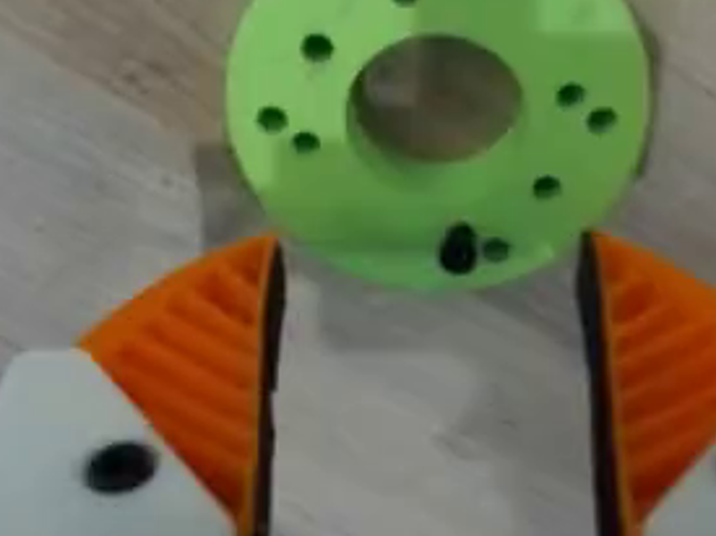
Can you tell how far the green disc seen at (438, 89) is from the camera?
21.0 cm
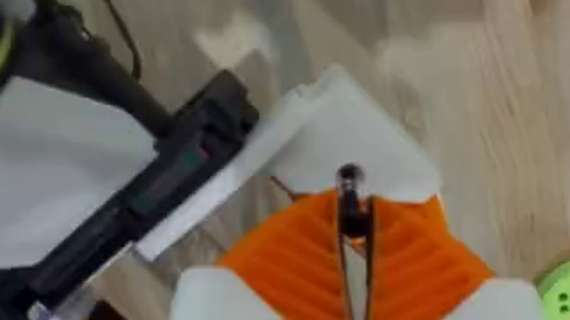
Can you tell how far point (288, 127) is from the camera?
20.6 cm
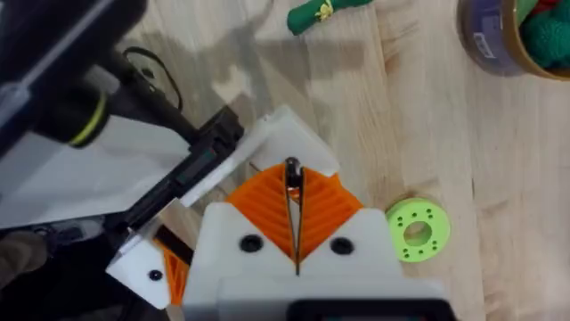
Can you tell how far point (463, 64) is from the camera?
37.9 cm
